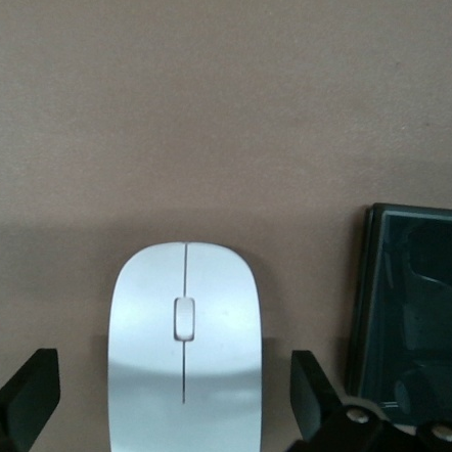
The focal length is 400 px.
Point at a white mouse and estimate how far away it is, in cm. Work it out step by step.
Position in the image: (184, 350)
Opposite edges: (108, 357), (261, 357)
Apparent span = 261 − 108 = 153 px
Real span ≈ 5.4 cm
Distance from the camera = focal length × real span ÷ apparent span = 400 × 5.4 ÷ 153 = 14.1 cm
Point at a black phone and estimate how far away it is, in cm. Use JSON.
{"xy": [443, 319], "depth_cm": 14.6}
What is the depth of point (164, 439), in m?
0.14
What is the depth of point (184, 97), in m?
0.16
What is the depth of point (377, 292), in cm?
14.6
